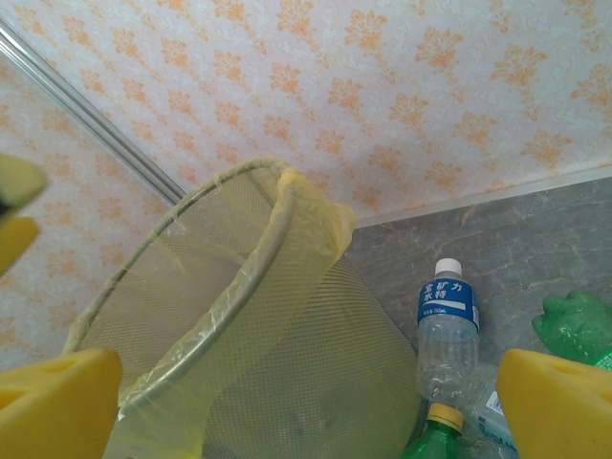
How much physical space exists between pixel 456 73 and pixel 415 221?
9.20 inches

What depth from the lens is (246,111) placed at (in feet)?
2.079

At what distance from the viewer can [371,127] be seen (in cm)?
57.3

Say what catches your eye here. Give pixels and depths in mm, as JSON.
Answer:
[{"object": "blue-labelled bottle", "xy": [445, 325], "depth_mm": 392}, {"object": "bin", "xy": [287, 382], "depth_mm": 265}]

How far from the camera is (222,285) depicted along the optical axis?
46.0 centimetres

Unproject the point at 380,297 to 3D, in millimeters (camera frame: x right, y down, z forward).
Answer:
(102, 104, 545)

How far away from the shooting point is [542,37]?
41.0 cm

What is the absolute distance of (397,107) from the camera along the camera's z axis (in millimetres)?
533

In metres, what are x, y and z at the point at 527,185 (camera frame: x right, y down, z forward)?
(0.308, -0.057, 0.526)

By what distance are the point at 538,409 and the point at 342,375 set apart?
23.7cm

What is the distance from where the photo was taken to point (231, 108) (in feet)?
2.102

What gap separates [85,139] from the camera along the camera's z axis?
29.78 inches

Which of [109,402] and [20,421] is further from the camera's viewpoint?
[109,402]

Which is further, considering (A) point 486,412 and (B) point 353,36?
(B) point 353,36

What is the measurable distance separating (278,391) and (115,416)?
18.7 centimetres

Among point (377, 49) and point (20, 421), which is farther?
point (377, 49)

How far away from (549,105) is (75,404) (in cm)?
54.8

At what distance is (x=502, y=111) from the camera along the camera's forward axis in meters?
0.485
